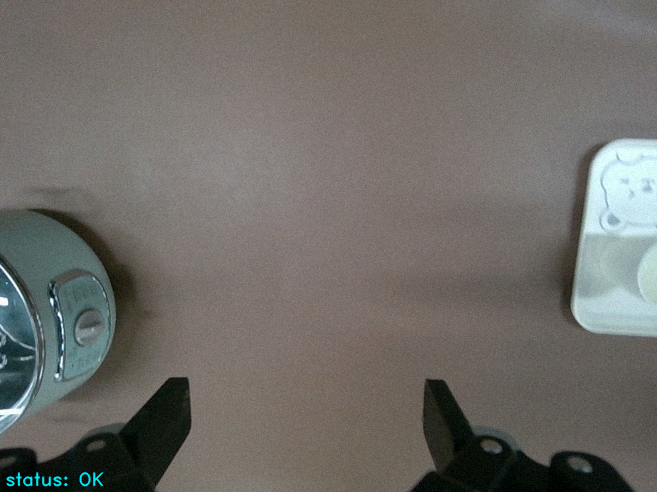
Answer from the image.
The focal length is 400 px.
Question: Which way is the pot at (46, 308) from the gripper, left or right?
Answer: Left

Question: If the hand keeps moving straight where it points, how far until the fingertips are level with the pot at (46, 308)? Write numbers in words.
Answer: Two hundred thirty-one millimetres

